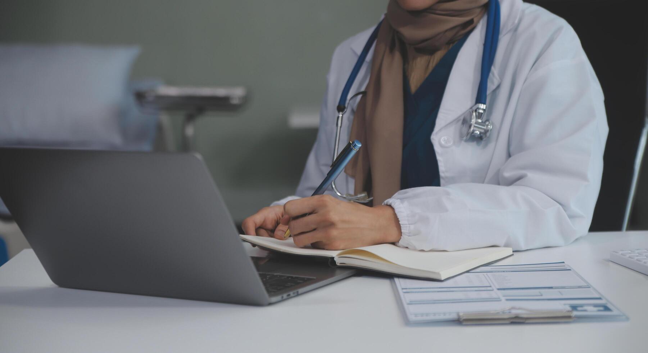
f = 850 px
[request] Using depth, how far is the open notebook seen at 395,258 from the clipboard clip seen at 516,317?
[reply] About 17 centimeters.
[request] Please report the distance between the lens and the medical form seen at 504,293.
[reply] About 80 centimeters.
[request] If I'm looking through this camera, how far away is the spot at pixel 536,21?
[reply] About 120 centimeters.
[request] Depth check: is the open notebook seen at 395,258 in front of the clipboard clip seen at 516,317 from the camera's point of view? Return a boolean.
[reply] False
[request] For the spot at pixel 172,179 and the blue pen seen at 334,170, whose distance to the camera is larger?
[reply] The blue pen seen at 334,170.
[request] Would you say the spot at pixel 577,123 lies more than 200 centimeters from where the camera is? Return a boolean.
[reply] False
